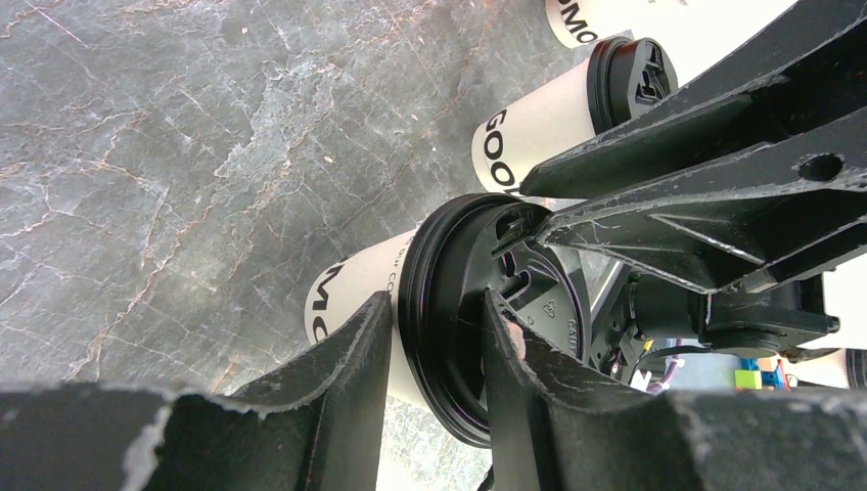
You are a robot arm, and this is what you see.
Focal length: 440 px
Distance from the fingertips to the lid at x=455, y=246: 2.2 cm.
